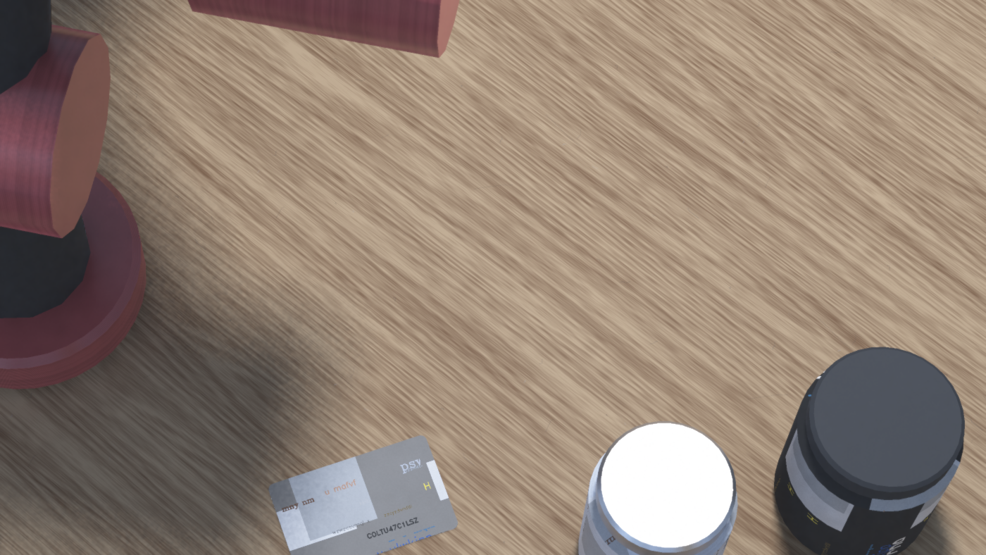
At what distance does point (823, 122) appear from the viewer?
4.431 feet

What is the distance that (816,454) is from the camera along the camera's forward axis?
116.2 cm

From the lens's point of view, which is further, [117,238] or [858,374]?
[117,238]

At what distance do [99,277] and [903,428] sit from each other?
1.373 feet

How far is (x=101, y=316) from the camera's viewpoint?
1.25 metres

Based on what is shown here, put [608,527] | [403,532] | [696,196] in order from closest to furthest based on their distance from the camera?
[608,527] < [403,532] < [696,196]

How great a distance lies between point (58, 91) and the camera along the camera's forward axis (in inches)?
42.49

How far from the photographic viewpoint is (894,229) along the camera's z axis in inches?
52.11

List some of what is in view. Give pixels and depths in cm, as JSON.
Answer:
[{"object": "card", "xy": [365, 503], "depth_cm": 124.6}]

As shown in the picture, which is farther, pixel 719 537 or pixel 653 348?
pixel 653 348

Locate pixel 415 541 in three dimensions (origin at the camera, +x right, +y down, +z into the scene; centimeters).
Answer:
(-3.9, 13.5, 123.8)

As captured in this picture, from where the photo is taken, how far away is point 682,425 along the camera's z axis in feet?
3.82

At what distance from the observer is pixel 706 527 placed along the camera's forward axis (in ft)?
3.75

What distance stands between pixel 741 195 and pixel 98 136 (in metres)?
0.37

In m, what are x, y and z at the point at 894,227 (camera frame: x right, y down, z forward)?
(0.220, -0.027, 1.324)

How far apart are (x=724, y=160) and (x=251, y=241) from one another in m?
0.26

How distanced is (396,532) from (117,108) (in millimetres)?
292

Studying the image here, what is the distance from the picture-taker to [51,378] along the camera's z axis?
1.26m
